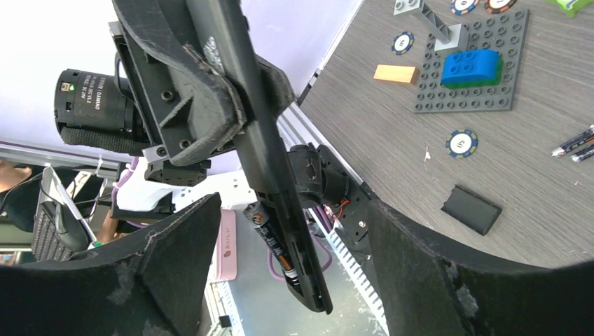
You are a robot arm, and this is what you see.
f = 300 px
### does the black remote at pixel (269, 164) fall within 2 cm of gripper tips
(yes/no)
No

